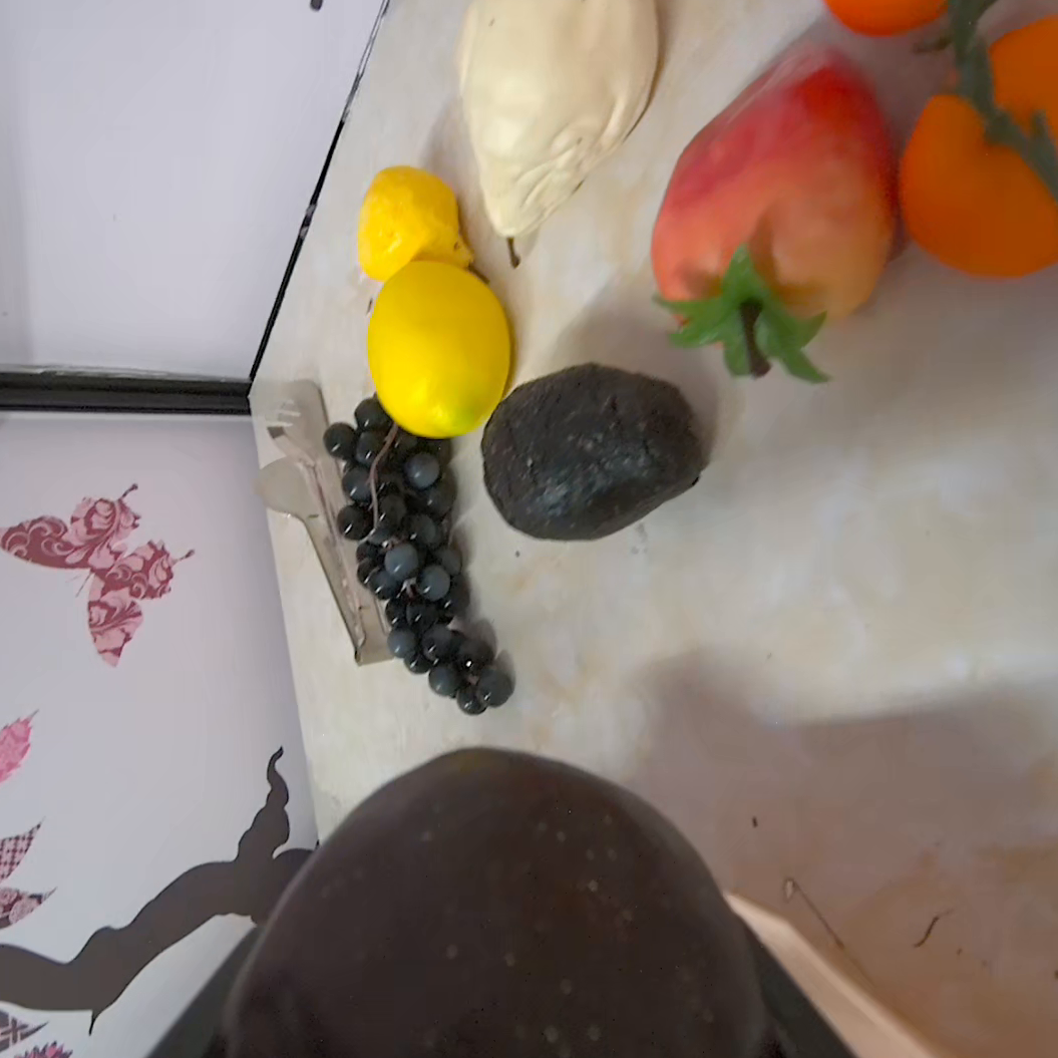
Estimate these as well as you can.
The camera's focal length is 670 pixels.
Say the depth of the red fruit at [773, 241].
roughly 154 mm
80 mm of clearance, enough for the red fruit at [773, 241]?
yes
